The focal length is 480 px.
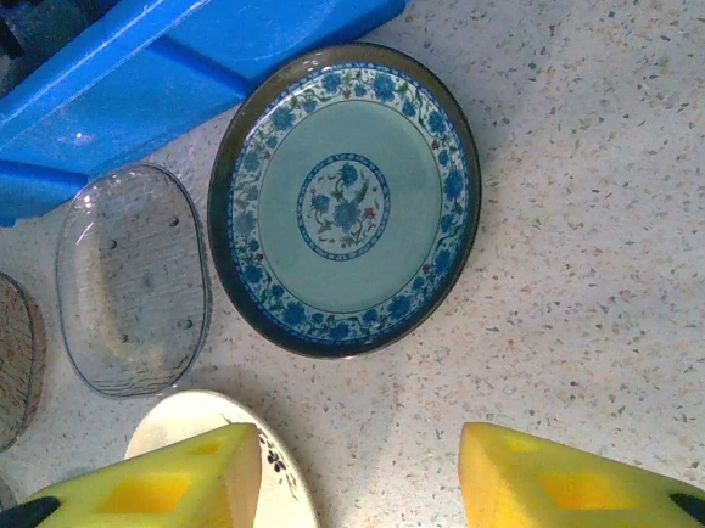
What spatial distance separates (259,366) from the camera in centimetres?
26.9

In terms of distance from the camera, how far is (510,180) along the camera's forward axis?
20.5cm

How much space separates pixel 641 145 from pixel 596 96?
26 mm

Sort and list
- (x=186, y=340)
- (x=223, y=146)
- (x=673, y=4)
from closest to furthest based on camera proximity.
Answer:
(x=673, y=4)
(x=223, y=146)
(x=186, y=340)

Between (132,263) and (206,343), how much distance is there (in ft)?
0.280

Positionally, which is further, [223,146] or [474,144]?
[223,146]

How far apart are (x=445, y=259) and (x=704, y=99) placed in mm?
111

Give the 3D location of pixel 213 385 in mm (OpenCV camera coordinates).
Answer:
(-84, 73, 285)

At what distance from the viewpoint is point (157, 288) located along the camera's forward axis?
1.018ft

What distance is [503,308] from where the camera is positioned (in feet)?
0.674

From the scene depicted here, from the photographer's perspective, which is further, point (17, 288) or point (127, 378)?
point (17, 288)

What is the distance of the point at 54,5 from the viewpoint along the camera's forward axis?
0.326 meters

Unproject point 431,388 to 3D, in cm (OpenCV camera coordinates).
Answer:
(3.7, 5.8, 22.0)

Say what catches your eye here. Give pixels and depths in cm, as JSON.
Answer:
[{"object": "countertop", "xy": [594, 242], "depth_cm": 18.9}]

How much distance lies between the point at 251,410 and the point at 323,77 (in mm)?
177

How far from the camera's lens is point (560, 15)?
197 mm

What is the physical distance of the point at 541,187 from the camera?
199 millimetres

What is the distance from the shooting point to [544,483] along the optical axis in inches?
2.72
